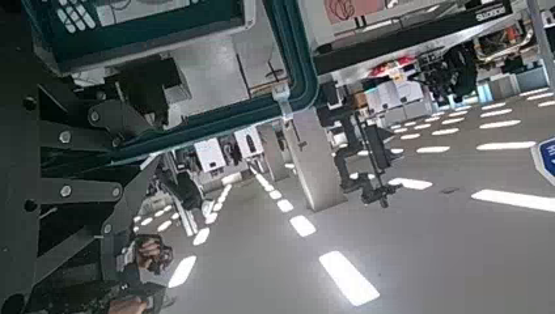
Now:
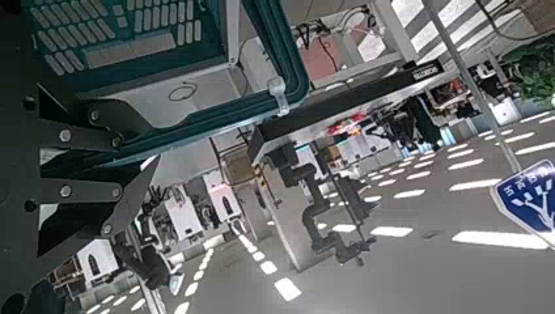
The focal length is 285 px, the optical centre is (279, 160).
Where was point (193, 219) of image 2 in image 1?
[217, 153]
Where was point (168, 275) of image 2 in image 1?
[200, 200]
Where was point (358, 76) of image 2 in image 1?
[415, 13]
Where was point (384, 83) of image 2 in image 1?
[440, 23]
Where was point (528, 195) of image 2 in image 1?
out of view
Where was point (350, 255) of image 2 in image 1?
[375, 197]
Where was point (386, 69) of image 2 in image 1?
[444, 8]
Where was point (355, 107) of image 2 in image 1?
[405, 49]
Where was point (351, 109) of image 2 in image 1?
[398, 51]
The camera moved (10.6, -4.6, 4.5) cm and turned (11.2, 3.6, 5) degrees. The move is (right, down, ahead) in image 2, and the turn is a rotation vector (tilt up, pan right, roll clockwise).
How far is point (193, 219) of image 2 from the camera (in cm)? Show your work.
Match in image 1: (217, 153)
Lens distortion: small
With the camera's turn undone = (217, 153) rotated by (-11.2, -3.6, -5) degrees = (199, 216)
Disparity in x = 199 - 193 = 6 px, too small to triangulate
Depth by eye ≈ 608.4 cm
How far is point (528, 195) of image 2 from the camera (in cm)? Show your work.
Match in image 1: out of view, so can't triangulate
Depth by eye ≈ 164.9 cm
